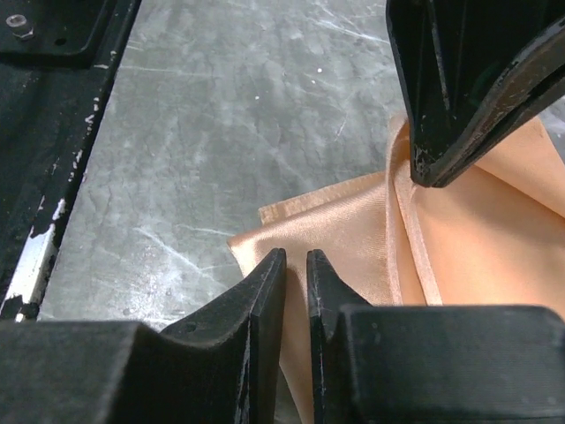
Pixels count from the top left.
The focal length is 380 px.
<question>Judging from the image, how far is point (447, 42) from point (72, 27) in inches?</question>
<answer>Looks like 8.4 inches.</answer>
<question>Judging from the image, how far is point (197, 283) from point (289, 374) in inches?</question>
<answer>Looks like 2.2 inches.</answer>
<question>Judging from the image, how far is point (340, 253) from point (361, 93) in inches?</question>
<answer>Looks like 4.4 inches.</answer>
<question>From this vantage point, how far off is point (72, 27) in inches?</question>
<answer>Close to 9.1 inches.</answer>
